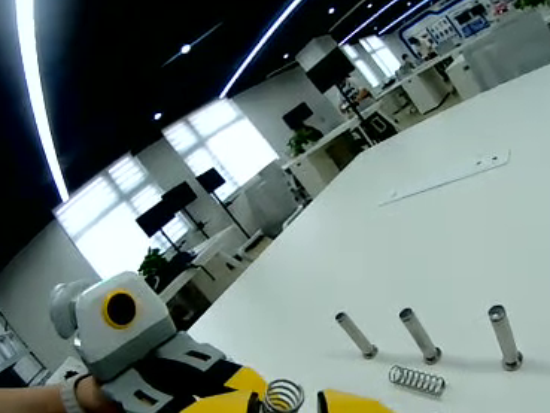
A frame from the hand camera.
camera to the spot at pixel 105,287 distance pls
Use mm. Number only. 196
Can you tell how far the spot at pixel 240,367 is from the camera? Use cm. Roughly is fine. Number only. 17
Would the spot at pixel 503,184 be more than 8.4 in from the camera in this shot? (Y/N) Y.
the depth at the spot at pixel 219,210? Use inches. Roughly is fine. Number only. 204
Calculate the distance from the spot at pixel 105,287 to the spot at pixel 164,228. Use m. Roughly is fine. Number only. 4.89
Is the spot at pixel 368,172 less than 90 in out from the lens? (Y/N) Y.
